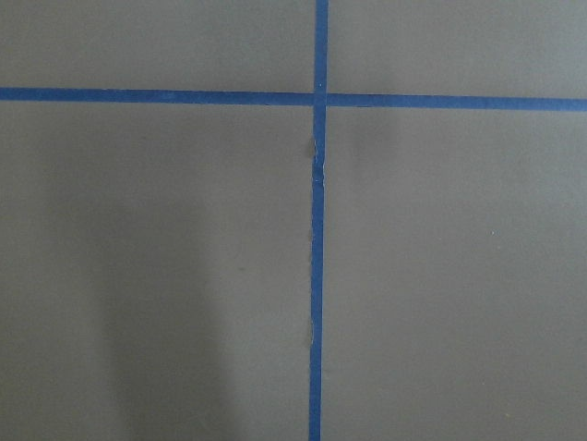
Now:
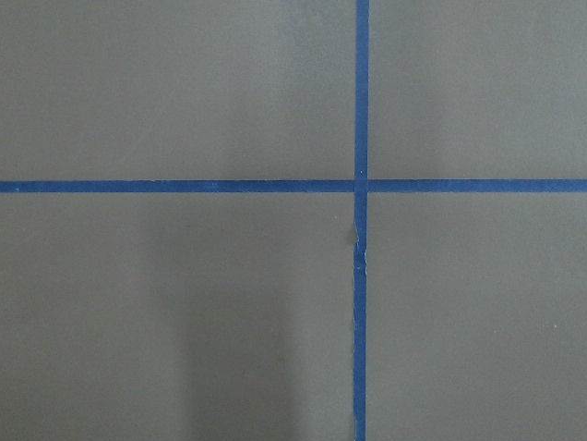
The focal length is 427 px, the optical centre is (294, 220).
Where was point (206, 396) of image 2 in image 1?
[167, 308]
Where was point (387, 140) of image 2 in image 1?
[345, 53]
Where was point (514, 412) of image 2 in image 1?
[454, 311]
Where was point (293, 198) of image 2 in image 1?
[253, 110]
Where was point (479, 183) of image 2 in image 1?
[431, 99]
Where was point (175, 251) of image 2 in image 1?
[131, 164]
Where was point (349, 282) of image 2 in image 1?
[307, 194]
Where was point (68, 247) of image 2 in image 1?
[13, 159]
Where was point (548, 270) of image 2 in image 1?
[489, 182]
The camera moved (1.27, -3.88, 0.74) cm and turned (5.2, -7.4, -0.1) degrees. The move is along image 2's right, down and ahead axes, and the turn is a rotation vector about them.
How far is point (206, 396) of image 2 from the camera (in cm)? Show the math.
In image 1: (167, 308)
Lens distortion: small
With the camera's turn undone = (167, 308) rotated by (-5.2, 7.4, 0.1) degrees = (223, 346)
Shift in y = 346 − 396 = -50 px
Pixels from centre = 346 − 220 = 126 px
Depth = (focal length × move down − pixels from centre × move ahead) / shift = (427 × (-3.88) − 126 × 0.74) / (-50) = (-1656.76 − 93.24) / (-50) = -1750 / (-50) = 35.0 cm
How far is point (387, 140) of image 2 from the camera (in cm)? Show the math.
In image 1: (345, 53)
Lens distortion: small
With the camera's turn undone = (345, 53) rotated by (-5.2, 7.4, 0.1) degrees = (400, 93)
Shift in y = 93 − 140 = -47 px
Pixels from centre = 93 − 220 = -127 px
Depth = (focal length × move down − pixels from centre × move ahead) / shift = (427 × (-3.88) − (-127) × 0.74) / (-47) = (-1656.76 − (-93.98)) / (-47) = -1562.78 / (-47) = 33.3 cm
